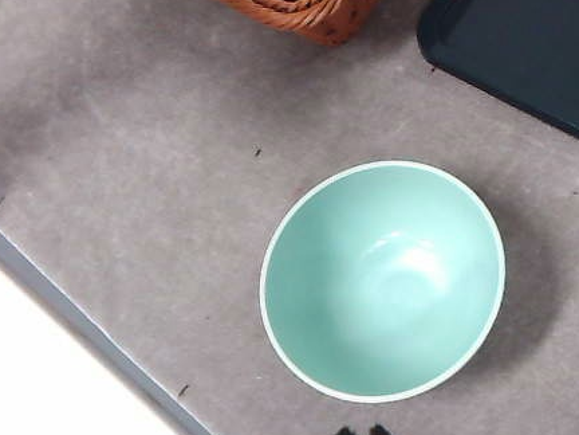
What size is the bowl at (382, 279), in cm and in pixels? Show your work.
Actual span: about 12.4 cm
Edge pixels: (260, 281), (503, 281)
Span in pixels = 503 - 260 = 243 px
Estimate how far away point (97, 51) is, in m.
0.46
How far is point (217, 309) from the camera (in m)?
0.37
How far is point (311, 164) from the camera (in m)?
0.38
